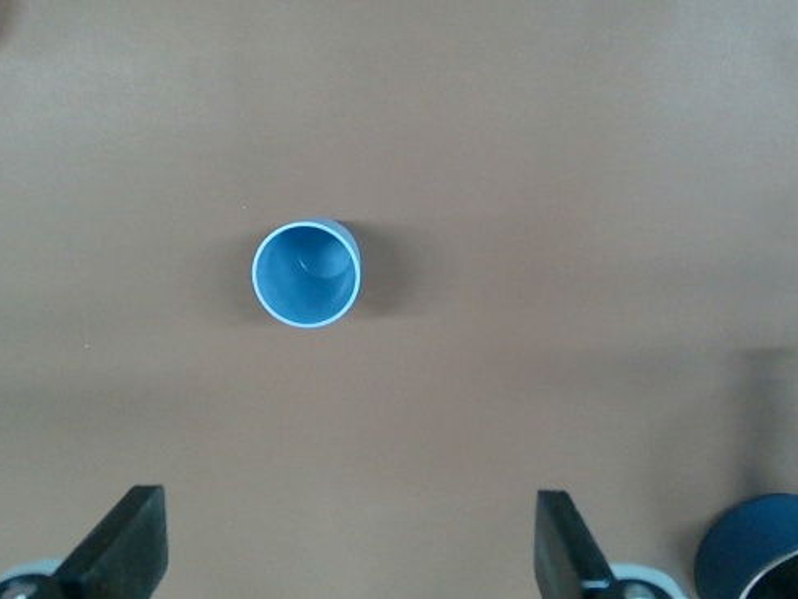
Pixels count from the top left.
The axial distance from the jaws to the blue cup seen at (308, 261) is 15.7 inches.
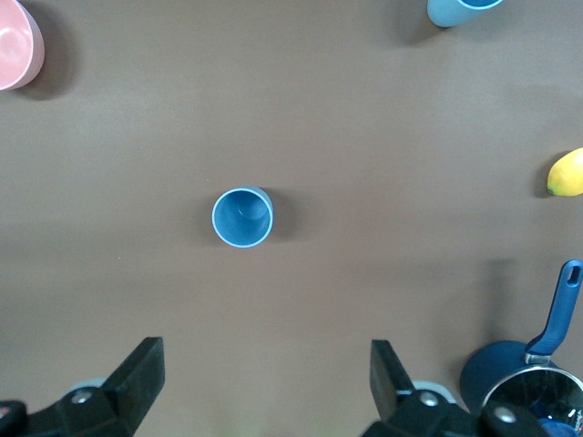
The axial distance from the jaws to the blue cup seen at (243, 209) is 15.6 inches.
